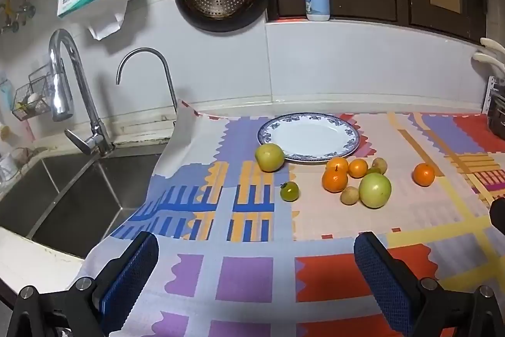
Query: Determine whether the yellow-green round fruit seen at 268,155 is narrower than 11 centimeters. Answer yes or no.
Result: yes
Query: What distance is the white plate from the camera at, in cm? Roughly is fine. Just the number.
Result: 50
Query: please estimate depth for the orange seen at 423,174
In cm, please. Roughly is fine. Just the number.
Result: 32
